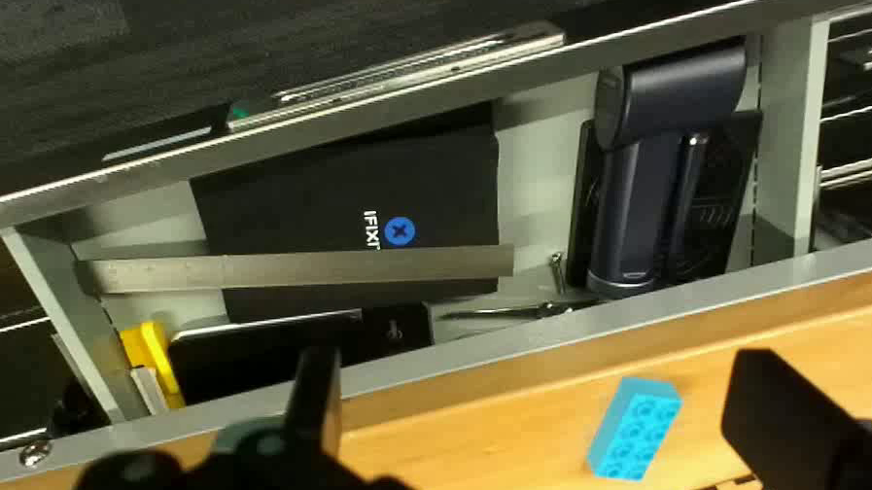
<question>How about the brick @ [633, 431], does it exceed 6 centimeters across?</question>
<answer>no</answer>
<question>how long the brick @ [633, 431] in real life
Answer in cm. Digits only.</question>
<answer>7.3</answer>
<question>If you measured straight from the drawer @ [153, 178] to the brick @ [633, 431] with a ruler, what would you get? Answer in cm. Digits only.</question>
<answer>34.3</answer>
